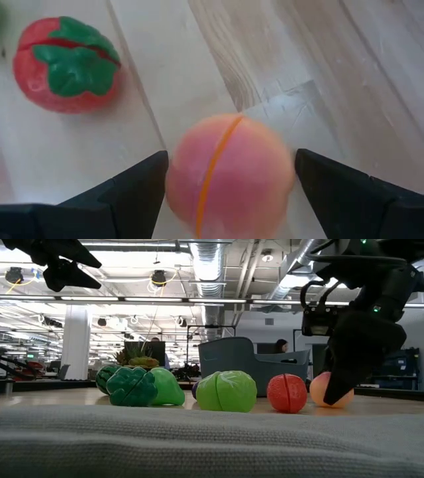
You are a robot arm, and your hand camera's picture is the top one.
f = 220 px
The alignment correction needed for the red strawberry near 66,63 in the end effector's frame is seven centimetres left and five centimetres up.
